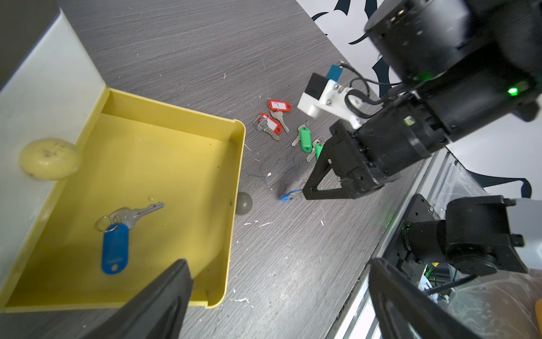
Check: the spot at pixel (x=264, y=229) nearer than 14 inches to camera?

yep

Between the spot at pixel (x=319, y=284) and the spot at pixel (x=342, y=145), which is at greater depth? Tell me briefly.

Looks like the spot at pixel (x=319, y=284).

how much deeper in the frame is the spot at pixel (x=209, y=153) than the spot at pixel (x=64, y=120)
I need it in inches. Tell me briefly.

5.2 inches more distance.

How far apart, point to point, are the spot at pixel (x=342, y=145) and the spot at pixel (x=264, y=229)? I need it in inches. Answer in a sentence.

They're about 6.6 inches apart.

Distance of the spot at pixel (x=163, y=164) from the lens? I need it in inches. Tell me briefly.

Estimated at 10.2 inches.

Check whether the distance from the camera to the spot at pixel (x=211, y=128) exceeds 20 inches.

nope

Estimate the true distance between the spot at pixel (x=163, y=164) and the spot at pixel (x=211, y=128). I need it in inches. Tell me briefly.

Around 3.1 inches.

